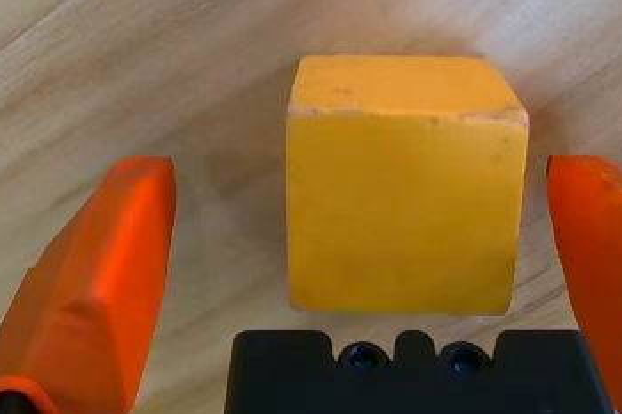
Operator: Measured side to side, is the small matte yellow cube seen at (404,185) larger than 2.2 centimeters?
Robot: Yep
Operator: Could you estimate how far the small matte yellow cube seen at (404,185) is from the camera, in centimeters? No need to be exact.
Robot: Estimated at 12 centimeters.
